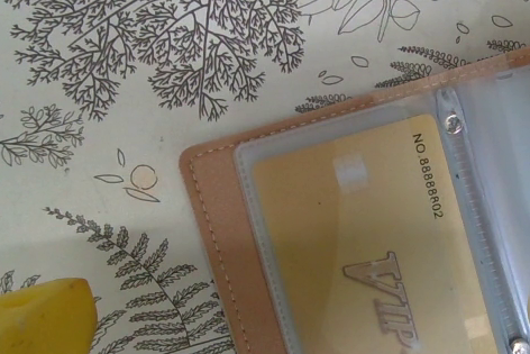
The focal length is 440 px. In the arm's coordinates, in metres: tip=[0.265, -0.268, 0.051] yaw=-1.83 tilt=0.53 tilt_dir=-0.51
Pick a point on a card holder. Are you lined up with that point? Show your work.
Card holder: pixel (235, 174)
Where the gripper would land: (296, 266)
Offset right in the picture ≈ -0.017 m
Offset up in the picture ≈ 0.025 m
Picture right, in the arm's axes = (cos(yaw), sin(yaw)) = (cos(-1.83), sin(-1.83)) = (-0.256, -0.967)
Picture up, in the arm's axes = (-sin(yaw), cos(yaw)) = (0.967, -0.256)
Move = offset right * picture right + offset up * picture up = -0.017 * (-0.256, -0.967) + 0.025 * (0.967, -0.256) = (0.029, 0.010) m
Target = tip + move = (0.265, -0.268) + (0.029, 0.010) = (0.294, -0.258) m
Distance to move = sqrt(0.029^2 + 0.010^2) = 0.031 m
Lined up (within 0.02 m)? 0.031 >= 0.02, so no
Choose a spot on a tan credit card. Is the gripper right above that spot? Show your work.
Tan credit card: pixel (362, 216)
Where the gripper would land: (296, 266)
Offset right in the picture ≈ 0.018 m
Offset up in the picture ≈ 0.013 m
Picture right, in the arm's axes = (cos(yaw), sin(yaw)) = (cos(-1.83), sin(-1.83)) = (-0.256, -0.967)
Picture up, in the arm's axes = (-sin(yaw), cos(yaw)) = (0.967, -0.256)
Move = offset right * picture right + offset up * picture up = 0.018 * (-0.256, -0.967) + 0.013 * (0.967, -0.256) = (0.008, -0.021) m
Target = tip + move = (0.265, -0.268) + (0.008, -0.021) = (0.273, -0.289) m
Distance to move = sqrt(0.008^2 + (-0.021)^2) = 0.022 m
Lined up (within 0.02 m)? 0.022 >= 0.02, so no
